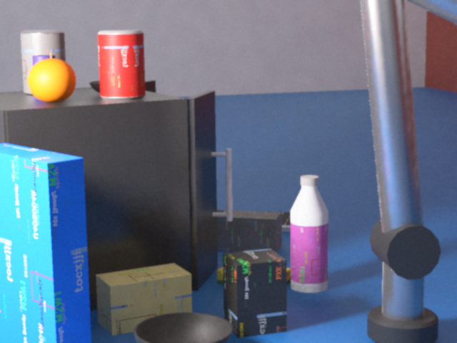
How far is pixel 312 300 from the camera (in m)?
1.466

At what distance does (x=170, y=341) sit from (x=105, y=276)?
158 mm

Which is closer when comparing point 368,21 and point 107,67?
point 368,21

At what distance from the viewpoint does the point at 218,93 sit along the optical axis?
487.4cm

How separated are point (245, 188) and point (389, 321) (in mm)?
1141

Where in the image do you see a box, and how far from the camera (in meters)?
(255, 292), 1.300 meters

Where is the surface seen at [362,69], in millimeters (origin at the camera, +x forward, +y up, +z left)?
(5075, 576, -758)

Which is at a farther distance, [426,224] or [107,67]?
[426,224]

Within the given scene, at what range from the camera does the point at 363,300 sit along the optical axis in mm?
1462

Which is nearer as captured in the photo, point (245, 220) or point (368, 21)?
point (368, 21)

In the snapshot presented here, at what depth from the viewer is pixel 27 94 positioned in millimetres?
1541

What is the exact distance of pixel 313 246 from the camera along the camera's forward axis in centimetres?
149.1

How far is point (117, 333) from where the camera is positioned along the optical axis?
1.322 m

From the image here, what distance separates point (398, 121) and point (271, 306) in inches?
12.95

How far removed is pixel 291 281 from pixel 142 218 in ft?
0.926

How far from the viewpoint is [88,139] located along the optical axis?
1.383m

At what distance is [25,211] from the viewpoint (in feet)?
3.844

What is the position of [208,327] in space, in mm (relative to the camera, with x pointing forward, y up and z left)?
(1268, -221, 29)
